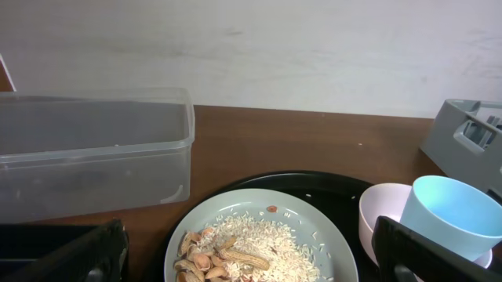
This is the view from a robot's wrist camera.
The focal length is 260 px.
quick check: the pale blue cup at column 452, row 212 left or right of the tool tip right
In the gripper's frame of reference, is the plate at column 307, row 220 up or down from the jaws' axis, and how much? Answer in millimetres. down by 151 mm
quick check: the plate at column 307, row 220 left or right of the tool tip right
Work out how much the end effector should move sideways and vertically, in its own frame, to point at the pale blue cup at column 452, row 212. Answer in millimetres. right by 221 mm and down by 120 mm
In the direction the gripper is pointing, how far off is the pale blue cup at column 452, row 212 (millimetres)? 144 mm
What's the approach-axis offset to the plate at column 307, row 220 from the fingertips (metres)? 0.167 m
